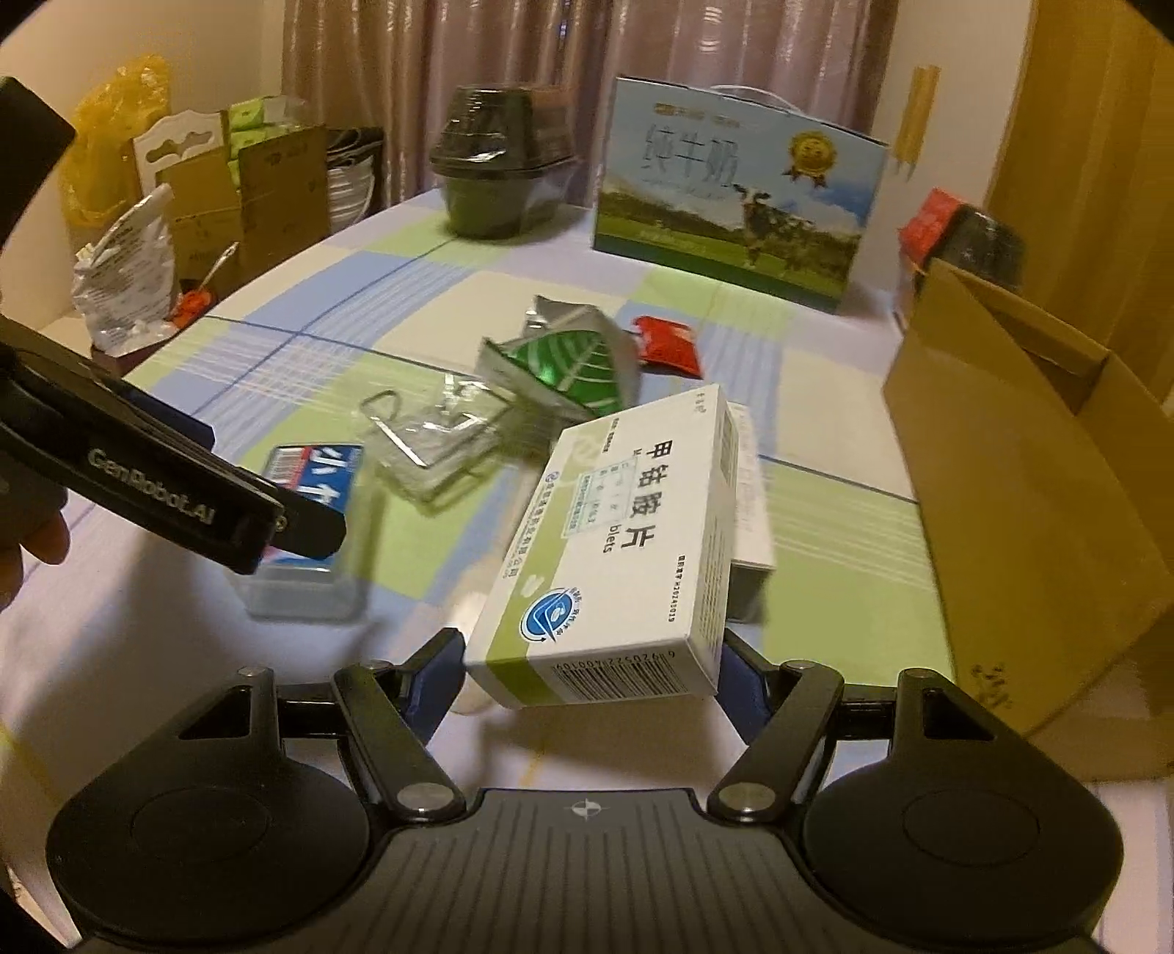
Pushing the cardboard box at (605, 601) to the red sachet at (666, 343) moves it, in depth from the camera, farther
The red sachet at (666, 343) is the target; the vertical direction the cardboard box at (605, 601) needs to travel in the image is up.
